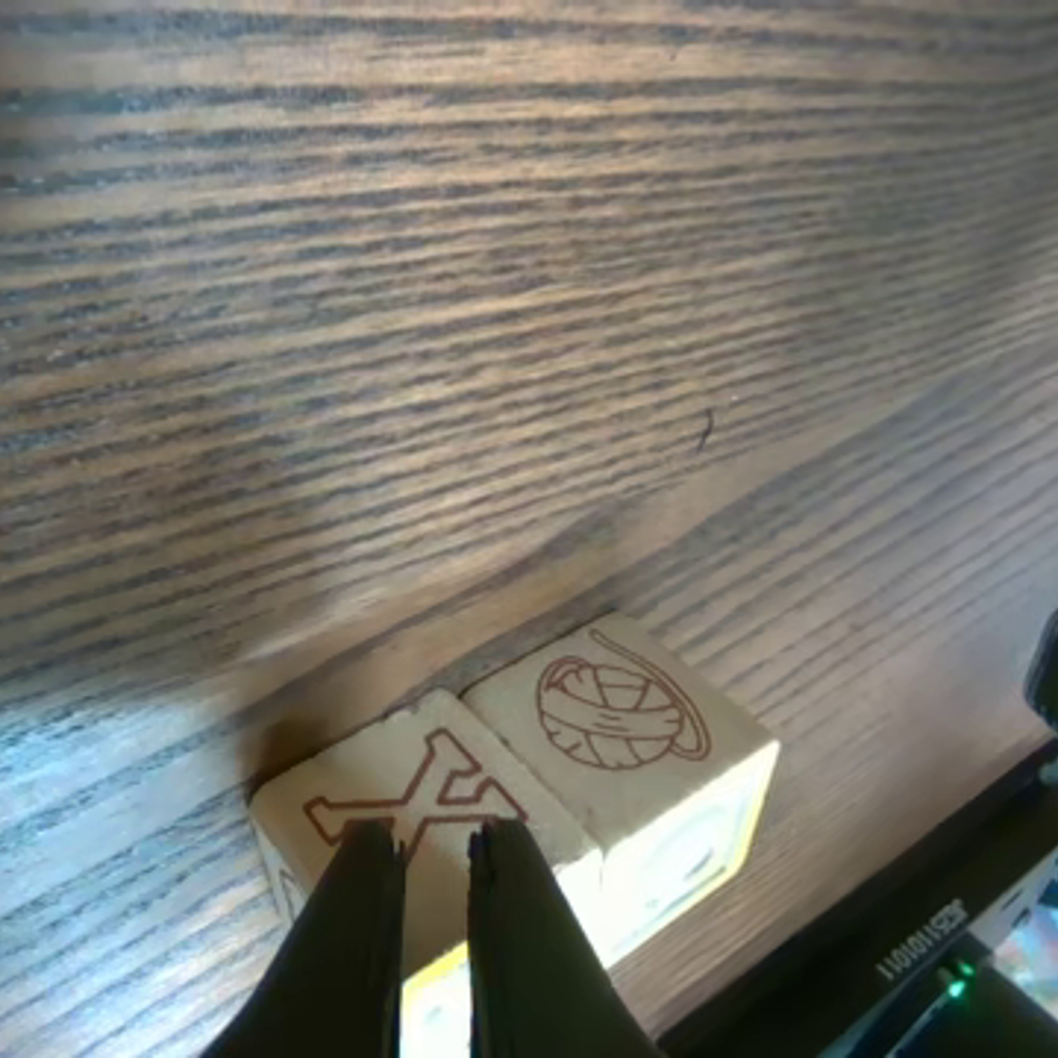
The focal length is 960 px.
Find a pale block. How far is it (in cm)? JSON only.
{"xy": [636, 739], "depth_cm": 12.1}
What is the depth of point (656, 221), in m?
0.10
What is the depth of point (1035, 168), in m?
0.15
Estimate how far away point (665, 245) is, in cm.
10.7
